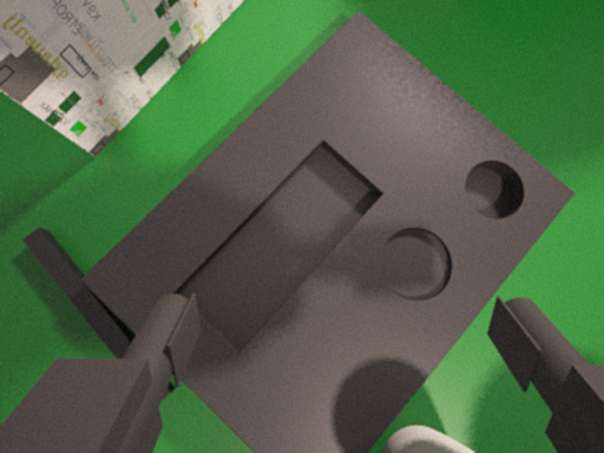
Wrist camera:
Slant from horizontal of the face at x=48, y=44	90 degrees
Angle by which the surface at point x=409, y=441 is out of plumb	7 degrees
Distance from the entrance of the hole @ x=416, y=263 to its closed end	0.3 centimetres
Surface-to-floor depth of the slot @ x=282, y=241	0.9 centimetres
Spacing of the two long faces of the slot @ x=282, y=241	4.0 centimetres
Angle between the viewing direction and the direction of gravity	10 degrees
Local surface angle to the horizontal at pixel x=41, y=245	0 degrees
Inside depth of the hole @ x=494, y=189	1.2 centimetres
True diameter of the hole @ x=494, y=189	3.0 centimetres
